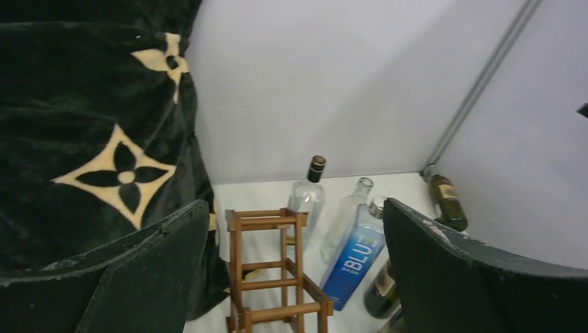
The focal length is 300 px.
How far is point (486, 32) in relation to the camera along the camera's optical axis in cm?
81.4

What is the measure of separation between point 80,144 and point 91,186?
58 mm

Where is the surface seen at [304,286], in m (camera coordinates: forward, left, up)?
(0.502, -0.010, -0.200)

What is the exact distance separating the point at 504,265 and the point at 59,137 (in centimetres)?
48.7

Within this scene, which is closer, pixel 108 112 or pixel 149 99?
pixel 108 112

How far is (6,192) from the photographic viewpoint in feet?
1.259

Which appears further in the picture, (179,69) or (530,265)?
(179,69)

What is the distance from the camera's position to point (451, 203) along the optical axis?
2.969 ft

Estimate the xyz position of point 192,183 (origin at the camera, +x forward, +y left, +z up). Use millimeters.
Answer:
(557, 198, -30)

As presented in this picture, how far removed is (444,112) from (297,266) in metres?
0.749

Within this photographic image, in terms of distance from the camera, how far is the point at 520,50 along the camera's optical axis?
32.10 inches

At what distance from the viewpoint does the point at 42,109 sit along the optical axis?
37.6 cm

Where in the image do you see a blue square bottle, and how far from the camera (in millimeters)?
[353,261], 537 millimeters

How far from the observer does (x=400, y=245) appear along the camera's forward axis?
12.2 cm

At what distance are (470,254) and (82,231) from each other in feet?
1.584

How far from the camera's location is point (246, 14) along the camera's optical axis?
1.994ft

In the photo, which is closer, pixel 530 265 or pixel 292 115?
pixel 530 265

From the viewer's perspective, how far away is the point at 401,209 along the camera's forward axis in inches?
4.82
